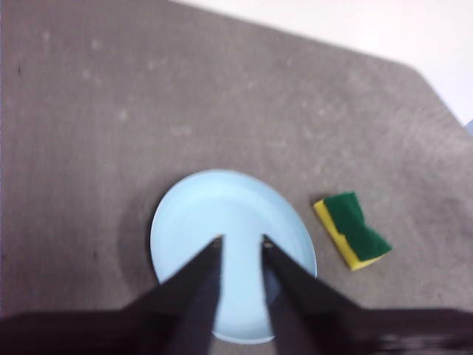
Query: What's the grasp width for the sponge near 355,231? [millimetres]
Result: In reality, the sponge near 355,231 is 56 millimeters wide.
Query: Find the real distance, not the image one, between the sponge near 355,231 and the plate near 222,208. [millimetres]
Result: The real-world distance between the sponge near 355,231 and the plate near 222,208 is approximately 197 millimeters.
Query: How long is the sponge near 355,231? [millimetres]
Result: The overall length of the sponge near 355,231 works out to 108 millimeters.
Query: How far off is the plate near 222,208 from whoever took this picture? [millimetres]
Result: Looking through the camera, the plate near 222,208 is about 428 millimeters away.
